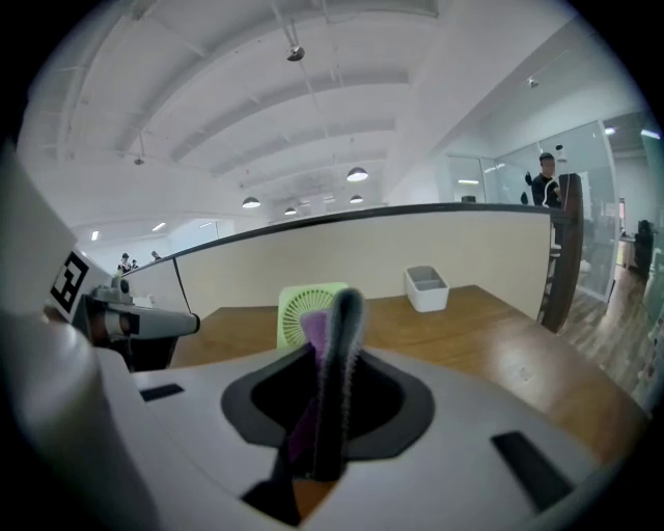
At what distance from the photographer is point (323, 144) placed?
3534 mm

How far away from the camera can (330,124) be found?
2.951 metres

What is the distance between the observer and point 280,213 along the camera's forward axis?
20.248ft

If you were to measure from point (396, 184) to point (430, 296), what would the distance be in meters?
4.979

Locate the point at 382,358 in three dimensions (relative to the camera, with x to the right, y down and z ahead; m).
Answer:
(0.026, 0.051, 0.077)

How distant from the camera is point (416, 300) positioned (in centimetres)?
37.3

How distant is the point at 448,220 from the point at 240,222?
639.2 centimetres

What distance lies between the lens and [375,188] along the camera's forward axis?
5506 millimetres

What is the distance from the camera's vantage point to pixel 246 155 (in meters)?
3.361

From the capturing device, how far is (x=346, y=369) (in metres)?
0.080

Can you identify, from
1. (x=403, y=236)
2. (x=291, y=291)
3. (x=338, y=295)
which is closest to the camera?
(x=338, y=295)

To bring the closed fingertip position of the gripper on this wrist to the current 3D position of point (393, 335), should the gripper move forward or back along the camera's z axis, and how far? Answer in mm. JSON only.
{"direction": "forward", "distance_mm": 199}

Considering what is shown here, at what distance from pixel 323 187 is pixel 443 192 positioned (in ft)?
14.200

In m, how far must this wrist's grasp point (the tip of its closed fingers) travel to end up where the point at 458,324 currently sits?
0.343

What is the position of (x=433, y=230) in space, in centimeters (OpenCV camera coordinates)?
(30.4, -11.0, 42.9)

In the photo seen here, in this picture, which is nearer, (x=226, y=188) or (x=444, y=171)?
(x=444, y=171)

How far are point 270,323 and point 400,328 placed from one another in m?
0.357

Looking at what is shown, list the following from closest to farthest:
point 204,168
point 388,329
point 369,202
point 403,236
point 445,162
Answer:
point 388,329
point 403,236
point 445,162
point 204,168
point 369,202

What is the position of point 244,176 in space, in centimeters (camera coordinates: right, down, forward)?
(-284.9, -283.5, 414.2)

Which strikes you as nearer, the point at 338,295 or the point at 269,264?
the point at 338,295

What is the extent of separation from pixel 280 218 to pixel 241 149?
3.242 meters

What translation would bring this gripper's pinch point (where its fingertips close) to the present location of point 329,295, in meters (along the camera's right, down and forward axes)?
(-0.001, -0.006, 0.146)

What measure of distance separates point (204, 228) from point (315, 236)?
20.334 ft

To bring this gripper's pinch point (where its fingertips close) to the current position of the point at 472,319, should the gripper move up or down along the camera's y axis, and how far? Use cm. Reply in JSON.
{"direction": "down", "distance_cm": 7.2}

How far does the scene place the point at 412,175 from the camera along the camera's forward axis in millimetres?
3334

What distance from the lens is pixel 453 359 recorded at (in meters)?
0.204

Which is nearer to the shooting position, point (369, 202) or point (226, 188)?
point (226, 188)
